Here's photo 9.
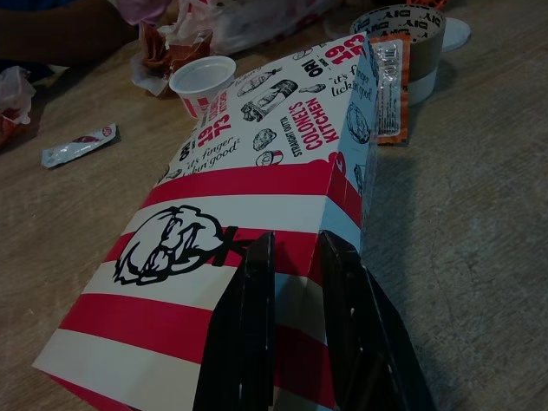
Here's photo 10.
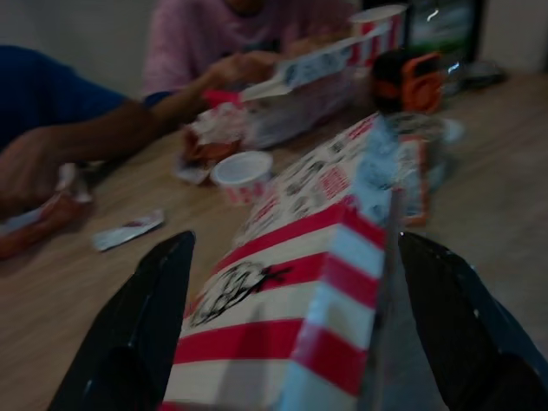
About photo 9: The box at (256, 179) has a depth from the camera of 0.147 meters.
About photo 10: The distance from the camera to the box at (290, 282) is 0.149 meters.
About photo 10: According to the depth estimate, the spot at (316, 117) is 0.533 meters from the camera.
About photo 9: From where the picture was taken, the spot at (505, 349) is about 0.173 meters away.
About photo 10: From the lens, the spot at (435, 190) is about 0.372 meters away.
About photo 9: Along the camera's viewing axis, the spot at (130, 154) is 0.353 meters out.
